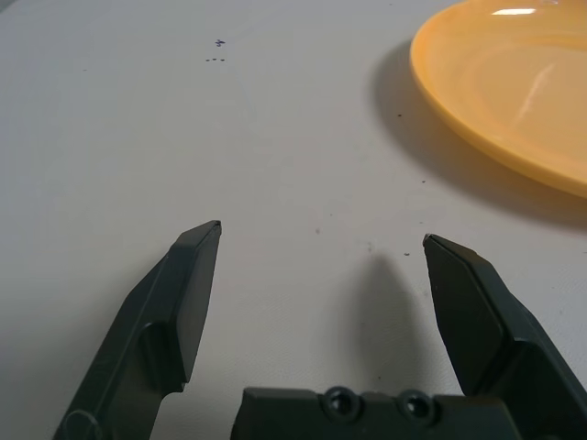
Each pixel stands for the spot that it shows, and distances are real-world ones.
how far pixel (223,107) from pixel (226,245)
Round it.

10 cm

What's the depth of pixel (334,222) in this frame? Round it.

17 cm

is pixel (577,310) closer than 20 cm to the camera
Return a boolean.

true

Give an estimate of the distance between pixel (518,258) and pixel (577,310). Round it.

3 cm

